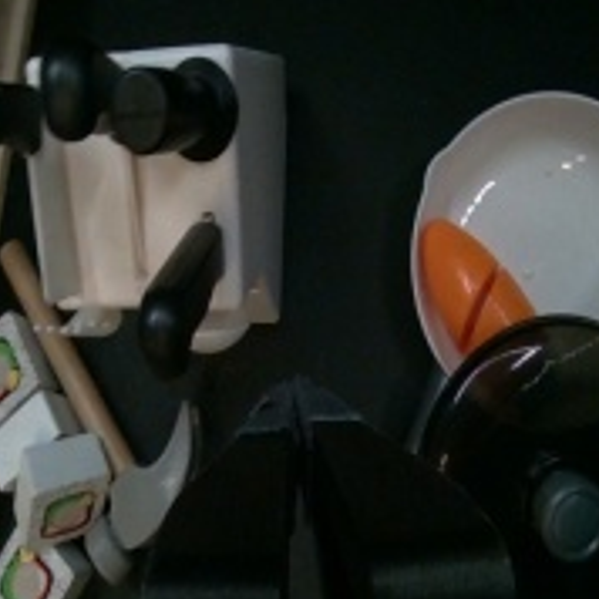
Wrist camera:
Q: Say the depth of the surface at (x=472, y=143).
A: 26.5 cm
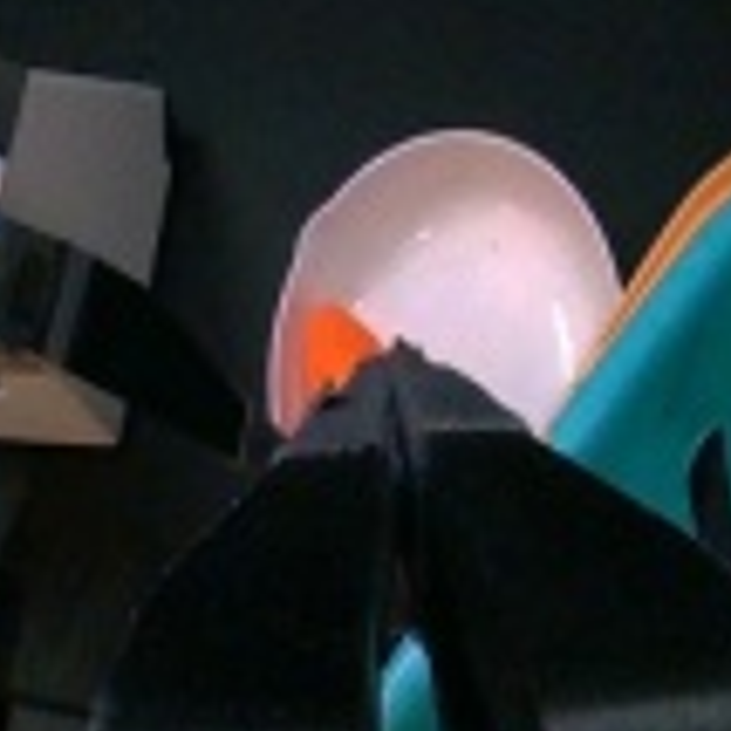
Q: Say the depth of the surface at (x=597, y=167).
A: 38.6 cm
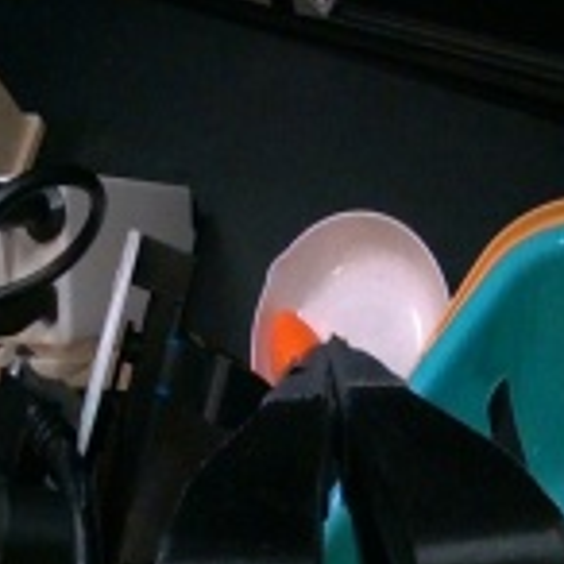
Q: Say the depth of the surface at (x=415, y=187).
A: 39.9 cm
